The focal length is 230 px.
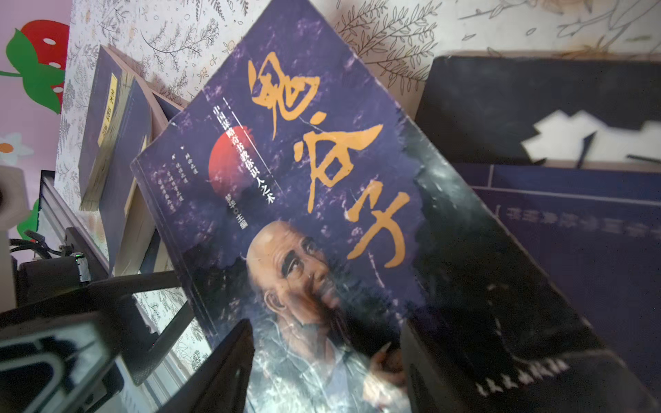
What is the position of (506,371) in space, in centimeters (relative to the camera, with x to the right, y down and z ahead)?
(5.8, 5.0, 7.4)

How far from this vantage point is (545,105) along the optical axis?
94mm

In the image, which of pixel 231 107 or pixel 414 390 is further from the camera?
pixel 231 107

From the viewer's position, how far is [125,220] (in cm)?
24.7

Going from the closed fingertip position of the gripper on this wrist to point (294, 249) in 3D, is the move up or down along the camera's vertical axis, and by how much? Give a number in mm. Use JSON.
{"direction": "up", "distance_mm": 30}

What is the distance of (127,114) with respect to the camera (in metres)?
0.266

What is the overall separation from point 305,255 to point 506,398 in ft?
0.273

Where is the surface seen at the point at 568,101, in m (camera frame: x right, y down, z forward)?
(0.094, -0.037, 0.090)

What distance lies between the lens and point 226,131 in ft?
0.448

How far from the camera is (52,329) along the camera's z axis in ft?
0.325

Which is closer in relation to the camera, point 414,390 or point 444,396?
point 444,396

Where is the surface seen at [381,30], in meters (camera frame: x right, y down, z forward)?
(0.034, -0.099, 0.142)

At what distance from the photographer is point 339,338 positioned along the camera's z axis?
9.8 cm

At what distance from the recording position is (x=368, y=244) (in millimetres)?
96

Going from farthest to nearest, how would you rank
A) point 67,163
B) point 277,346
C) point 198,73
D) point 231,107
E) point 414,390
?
point 67,163
point 198,73
point 231,107
point 277,346
point 414,390

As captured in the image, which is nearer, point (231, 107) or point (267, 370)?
point (267, 370)

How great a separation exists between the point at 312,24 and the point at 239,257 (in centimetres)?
11.7

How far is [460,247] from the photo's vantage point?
8.2 centimetres

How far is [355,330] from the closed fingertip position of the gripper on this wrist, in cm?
1.1

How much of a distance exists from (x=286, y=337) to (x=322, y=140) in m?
0.087

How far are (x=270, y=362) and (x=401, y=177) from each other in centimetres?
9.9

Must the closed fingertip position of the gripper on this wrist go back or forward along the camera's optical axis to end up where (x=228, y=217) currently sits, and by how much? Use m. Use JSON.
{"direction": "forward", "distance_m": 0.034}

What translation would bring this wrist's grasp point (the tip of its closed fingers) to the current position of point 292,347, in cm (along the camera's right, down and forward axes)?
(-1.6, 1.1, 1.0)

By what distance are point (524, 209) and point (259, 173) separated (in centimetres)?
11.8

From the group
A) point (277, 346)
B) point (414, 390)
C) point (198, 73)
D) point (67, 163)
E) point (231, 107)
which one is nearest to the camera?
point (414, 390)

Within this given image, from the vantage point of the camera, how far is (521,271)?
2.94 inches

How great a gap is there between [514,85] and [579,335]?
0.089 meters
